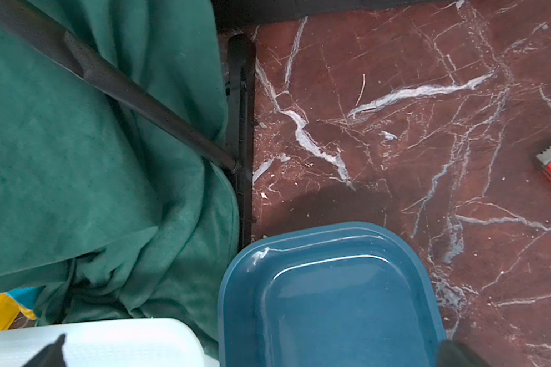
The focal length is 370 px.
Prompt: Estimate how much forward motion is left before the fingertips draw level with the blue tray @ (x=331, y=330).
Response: approximately 6.4 inches

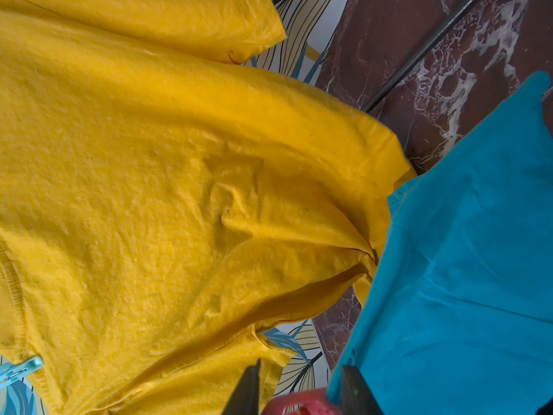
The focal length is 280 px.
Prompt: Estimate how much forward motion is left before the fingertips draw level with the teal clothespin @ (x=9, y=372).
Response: approximately 4.7 inches

